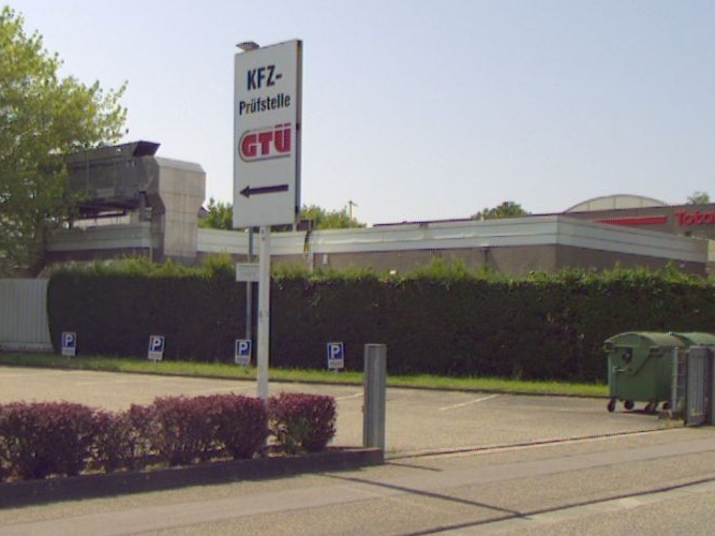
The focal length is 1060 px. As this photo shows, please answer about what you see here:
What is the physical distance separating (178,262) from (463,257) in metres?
8.80

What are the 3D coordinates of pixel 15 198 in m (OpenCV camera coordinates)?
(-10.46, -2.09, 31.55)

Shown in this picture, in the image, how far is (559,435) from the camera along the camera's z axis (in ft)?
50.8

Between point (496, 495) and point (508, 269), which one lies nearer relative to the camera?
point (496, 495)

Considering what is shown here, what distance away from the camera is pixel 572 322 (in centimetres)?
2798

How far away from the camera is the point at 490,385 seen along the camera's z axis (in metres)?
25.4

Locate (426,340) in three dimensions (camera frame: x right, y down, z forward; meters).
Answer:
(1.70, 1.85, 28.52)

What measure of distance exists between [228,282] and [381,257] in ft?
22.4

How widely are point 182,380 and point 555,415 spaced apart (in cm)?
1008

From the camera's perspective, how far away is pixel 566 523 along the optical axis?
356 inches

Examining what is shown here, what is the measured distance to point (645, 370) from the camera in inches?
813

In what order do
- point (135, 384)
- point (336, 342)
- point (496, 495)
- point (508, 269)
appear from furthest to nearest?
point (508, 269) > point (336, 342) > point (135, 384) > point (496, 495)

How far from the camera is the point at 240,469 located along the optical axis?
1005 cm

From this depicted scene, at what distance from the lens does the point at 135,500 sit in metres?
8.45

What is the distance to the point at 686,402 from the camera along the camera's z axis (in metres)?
19.8

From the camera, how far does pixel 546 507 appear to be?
32.3 ft

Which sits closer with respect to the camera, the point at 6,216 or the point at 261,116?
the point at 261,116

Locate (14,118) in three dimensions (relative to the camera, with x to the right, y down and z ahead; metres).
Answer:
(-10.97, -4.66, 33.19)

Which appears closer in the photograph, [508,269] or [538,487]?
[538,487]

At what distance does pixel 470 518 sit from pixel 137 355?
23.2m

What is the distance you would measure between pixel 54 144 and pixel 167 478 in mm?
26552

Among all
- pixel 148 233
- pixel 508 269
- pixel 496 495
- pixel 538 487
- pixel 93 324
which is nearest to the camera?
pixel 496 495

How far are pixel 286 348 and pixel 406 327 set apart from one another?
3450mm
